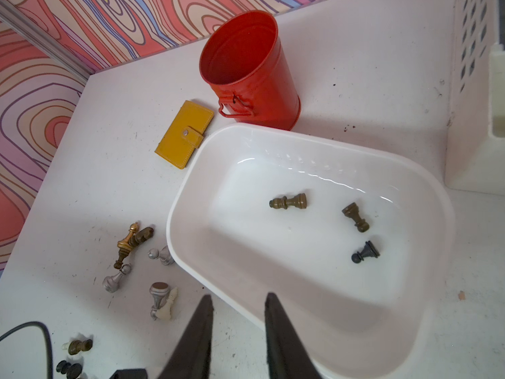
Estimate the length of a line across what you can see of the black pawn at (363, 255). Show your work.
Actual span ≈ 2.4 cm
Opposite edges: (354, 262), (375, 247)
Span in the image = √((375 - 354)² + (262 - 247)²) = 26 px
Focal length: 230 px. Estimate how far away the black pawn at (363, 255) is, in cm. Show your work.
Distance = focal length × actual span / span in the image = 230 × 2.4 / 26 = 21.2 cm
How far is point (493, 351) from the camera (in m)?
0.172
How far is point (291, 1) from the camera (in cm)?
41.3
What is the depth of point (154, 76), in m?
0.526
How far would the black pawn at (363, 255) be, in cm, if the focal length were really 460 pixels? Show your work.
Distance = focal length × actual span / span in the image = 460 × 2.4 / 26 = 42.5 cm
